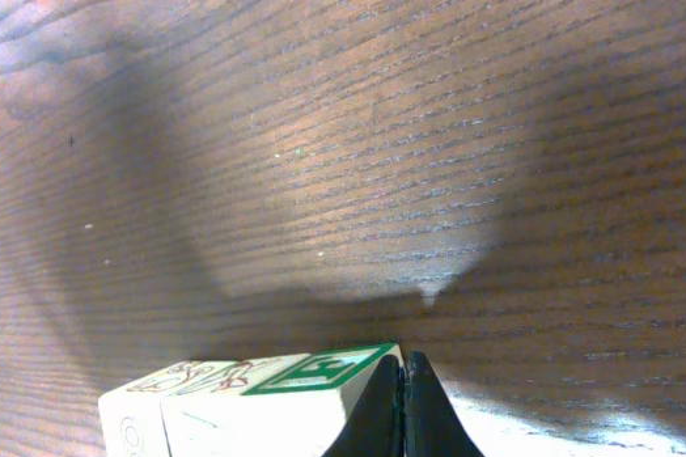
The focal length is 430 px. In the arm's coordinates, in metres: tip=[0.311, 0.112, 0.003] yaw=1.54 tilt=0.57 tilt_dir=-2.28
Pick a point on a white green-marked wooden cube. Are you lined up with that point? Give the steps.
White green-marked wooden cube: at (266, 427)
Going straight down, the gripper lands at: (420, 367)
Gap right in the image: about -0.025 m
Gap up in the image: about -0.008 m
Image right, in the arm's axes = (cos(yaw), sin(yaw)) = (cos(1.54), sin(1.54)) = (0.031, 1.000)
Image up, in the arm's axes = (-sin(yaw), cos(yaw)) = (-1.000, 0.031)
Move = gap right * image right + gap up * image up = -0.025 * (0.031, 1.000) + (-0.008) * (-1.000, 0.031) = (0.007, -0.025) m
New position = tip + move = (0.311, 0.112) + (0.007, -0.025) = (0.318, 0.087) m
Length of the move = sqrt(0.007^2 + (-0.025)^2) = 0.026 m
Lined up (within 0.02 m)? 0.026 >= 0.02, so no
